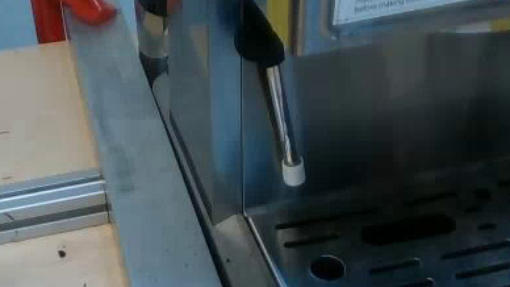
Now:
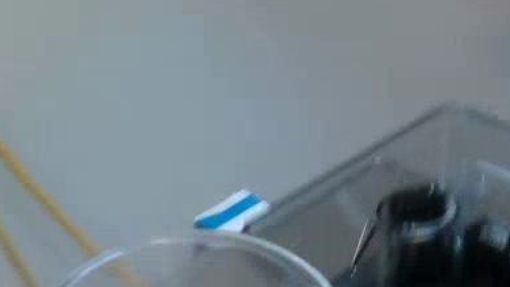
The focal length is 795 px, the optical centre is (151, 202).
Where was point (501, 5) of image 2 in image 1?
out of view
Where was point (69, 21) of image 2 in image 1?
out of view
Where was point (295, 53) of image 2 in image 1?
out of view
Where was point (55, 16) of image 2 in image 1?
out of view
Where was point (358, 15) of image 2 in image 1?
out of view
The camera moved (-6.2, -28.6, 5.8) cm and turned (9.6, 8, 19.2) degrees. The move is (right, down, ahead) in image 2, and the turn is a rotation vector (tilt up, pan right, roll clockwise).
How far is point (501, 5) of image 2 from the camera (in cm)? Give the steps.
Match in image 1: out of view, so can't triangulate
Depth by eye ≈ 132.3 cm
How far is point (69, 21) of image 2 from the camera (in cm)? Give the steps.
Match in image 1: out of view, so can't triangulate
Depth by eye ≈ 106.2 cm
